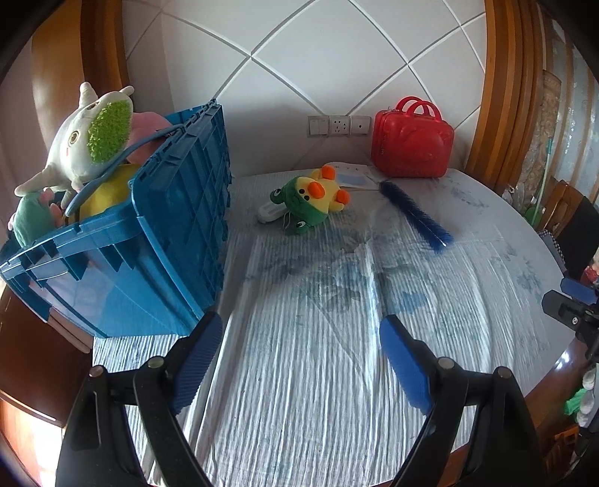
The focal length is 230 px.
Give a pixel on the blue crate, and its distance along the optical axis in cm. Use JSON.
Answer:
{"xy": [179, 240], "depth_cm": 22.4}

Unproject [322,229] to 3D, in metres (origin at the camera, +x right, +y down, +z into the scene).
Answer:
(0.058, -0.059, 0.569)

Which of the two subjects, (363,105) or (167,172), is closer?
(167,172)

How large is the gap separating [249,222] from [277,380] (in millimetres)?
408

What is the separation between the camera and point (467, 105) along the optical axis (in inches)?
28.32

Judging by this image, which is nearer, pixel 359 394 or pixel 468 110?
pixel 359 394

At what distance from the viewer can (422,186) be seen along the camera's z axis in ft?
2.368

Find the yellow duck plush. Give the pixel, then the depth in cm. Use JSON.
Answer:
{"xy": [314, 199], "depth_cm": 52.7}

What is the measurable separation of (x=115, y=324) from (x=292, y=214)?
46.3 cm

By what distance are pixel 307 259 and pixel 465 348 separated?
1.273 ft

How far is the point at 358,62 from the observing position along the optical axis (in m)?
0.605

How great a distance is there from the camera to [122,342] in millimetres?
356

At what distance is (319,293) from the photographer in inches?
17.44

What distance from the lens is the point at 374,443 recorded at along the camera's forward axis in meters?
0.242

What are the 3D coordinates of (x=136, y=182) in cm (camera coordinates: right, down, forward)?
(-13.9, -6.1, 15.4)

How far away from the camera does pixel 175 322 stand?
33.5 cm

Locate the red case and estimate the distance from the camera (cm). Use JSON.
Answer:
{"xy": [411, 146], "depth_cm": 63.5}

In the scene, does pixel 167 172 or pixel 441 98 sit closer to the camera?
pixel 167 172

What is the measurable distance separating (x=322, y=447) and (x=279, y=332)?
0.700ft

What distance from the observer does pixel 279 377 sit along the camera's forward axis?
0.331m
